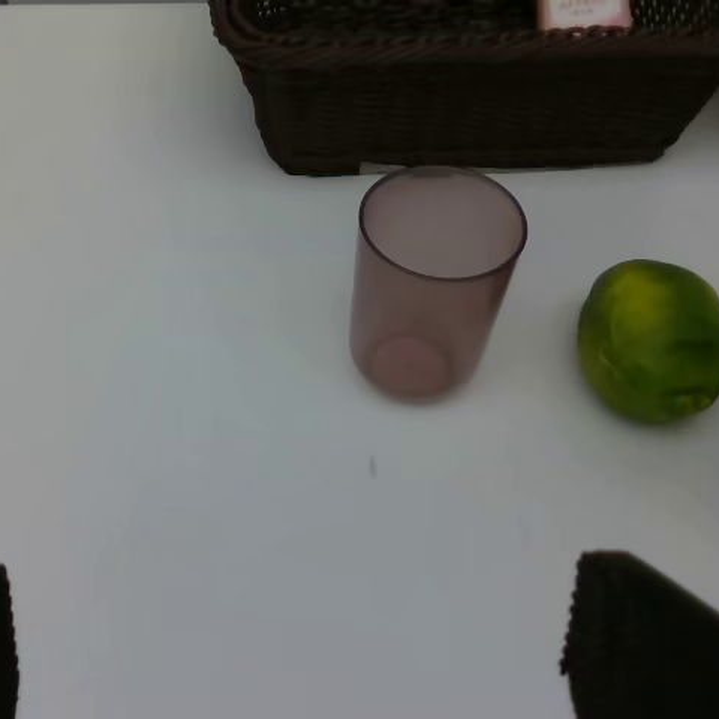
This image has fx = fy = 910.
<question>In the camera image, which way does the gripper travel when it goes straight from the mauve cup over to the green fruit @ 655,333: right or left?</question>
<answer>right</answer>
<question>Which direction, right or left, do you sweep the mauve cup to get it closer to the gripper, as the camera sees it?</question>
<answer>left</answer>
